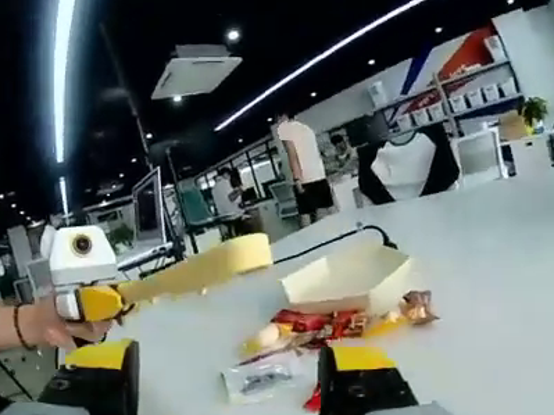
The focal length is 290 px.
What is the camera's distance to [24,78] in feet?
6.737

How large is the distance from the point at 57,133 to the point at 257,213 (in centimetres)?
340.6

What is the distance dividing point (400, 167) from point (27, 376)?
126.54 inches

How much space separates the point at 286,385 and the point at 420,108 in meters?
5.220

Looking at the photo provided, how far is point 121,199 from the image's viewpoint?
4.794 meters

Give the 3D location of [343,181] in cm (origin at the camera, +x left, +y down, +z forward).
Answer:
(-89.1, -34.7, 381.3)

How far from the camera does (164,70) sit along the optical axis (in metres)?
2.915

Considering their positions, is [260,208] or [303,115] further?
[303,115]

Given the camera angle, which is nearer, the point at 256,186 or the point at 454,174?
the point at 454,174

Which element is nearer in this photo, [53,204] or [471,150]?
[471,150]

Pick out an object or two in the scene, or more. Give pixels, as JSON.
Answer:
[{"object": "table", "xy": [510, 339]}]

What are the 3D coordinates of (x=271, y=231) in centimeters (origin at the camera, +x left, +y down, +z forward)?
(8.7, 37.8, 469.0)

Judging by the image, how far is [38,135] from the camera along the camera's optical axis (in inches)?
125.50

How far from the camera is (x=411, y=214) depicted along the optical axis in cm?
81.2

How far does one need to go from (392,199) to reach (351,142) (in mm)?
2959

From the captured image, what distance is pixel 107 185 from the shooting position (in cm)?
474.8

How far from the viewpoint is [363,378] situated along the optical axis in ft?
0.244

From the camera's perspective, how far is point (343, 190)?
3759 millimetres
